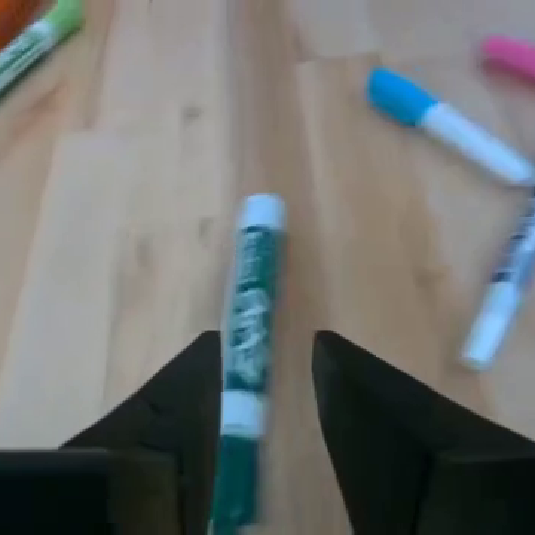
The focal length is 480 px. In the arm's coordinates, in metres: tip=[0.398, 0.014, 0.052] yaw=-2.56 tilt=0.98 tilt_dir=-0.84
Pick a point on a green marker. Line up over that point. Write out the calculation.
Green marker: pixel (247, 321)
Going straight down, the gripper lands at: (299, 433)
Gap right in the image ≈ -0.013 m
Gap up in the image ≈ 0.033 m
Image right, in the arm's axes = (cos(yaw), sin(yaw)) = (cos(-2.56), sin(-2.56)) = (-0.836, -0.549)
Image up, in the arm's axes = (-sin(yaw), cos(yaw)) = (0.549, -0.836)
Move = gap right * image right + gap up * image up = -0.013 * (-0.836, -0.549) + 0.033 * (0.549, -0.836) = (0.029, -0.020) m
New position = tip + move = (0.398, 0.014) + (0.029, -0.020) = (0.427, -0.006) m
Length of the move = sqrt(0.029^2 + (-0.020)^2) = 0.035 m
Lined up already (within 0.02 m)? 0.035 >= 0.02, so no
